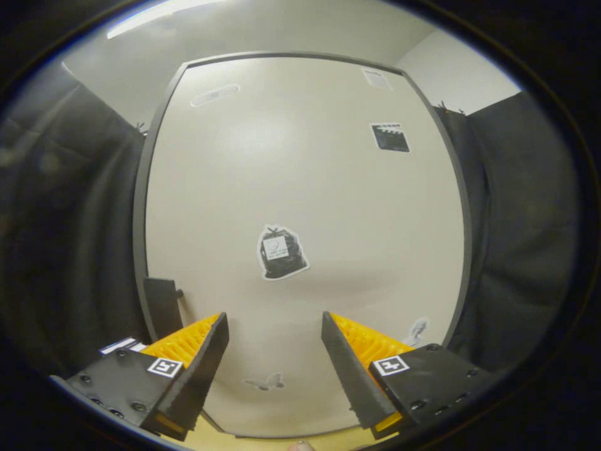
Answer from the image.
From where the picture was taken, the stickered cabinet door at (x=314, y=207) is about 165 millimeters away.
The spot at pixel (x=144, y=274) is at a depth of 137 millimeters.
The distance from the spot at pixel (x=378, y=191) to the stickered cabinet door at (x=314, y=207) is 61 millimeters.
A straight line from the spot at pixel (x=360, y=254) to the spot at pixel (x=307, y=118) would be 151 millimeters long.
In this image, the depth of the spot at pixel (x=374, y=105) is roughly 186 millimeters.
